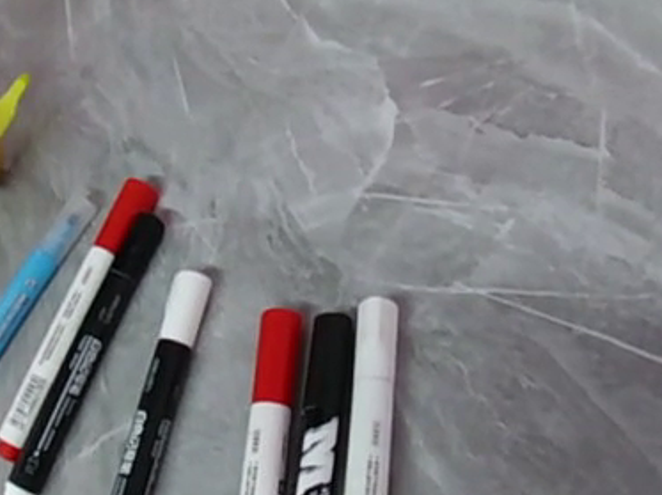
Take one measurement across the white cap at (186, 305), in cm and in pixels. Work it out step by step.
Physical size ≈ 3.1 cm
Edge pixels: (176, 340), (196, 271)
Size in pixels = √((196 - 176)² + (340 - 271)²) = 72 px
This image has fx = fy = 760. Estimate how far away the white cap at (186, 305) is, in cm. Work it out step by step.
Distance = focal length × physical size / size in pixels = 760 × 3.1 / 72 = 32.7 cm
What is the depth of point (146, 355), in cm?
32.8
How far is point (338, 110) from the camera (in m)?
0.34
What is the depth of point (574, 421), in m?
0.24
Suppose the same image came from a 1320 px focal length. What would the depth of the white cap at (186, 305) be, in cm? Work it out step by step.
Distance = focal length × physical size / size in pixels = 1320 × 3.1 / 72 = 56.8 cm
